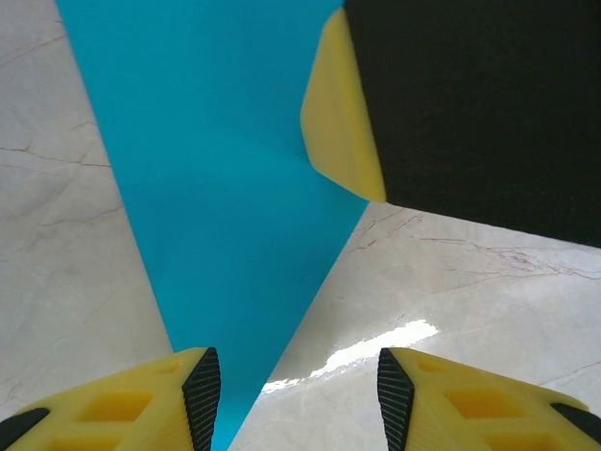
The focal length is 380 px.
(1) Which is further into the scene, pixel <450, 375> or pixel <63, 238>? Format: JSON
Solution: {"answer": "pixel <63, 238>"}
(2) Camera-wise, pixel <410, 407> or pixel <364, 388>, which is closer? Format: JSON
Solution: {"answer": "pixel <410, 407>"}
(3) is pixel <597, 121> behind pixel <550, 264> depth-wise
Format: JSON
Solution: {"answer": false}
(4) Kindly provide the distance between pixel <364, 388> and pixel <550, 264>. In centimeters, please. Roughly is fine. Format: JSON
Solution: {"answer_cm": 9}
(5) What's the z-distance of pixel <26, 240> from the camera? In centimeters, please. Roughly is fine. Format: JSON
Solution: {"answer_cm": 11}
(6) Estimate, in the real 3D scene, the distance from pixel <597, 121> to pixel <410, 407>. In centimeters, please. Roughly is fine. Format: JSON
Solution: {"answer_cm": 6}
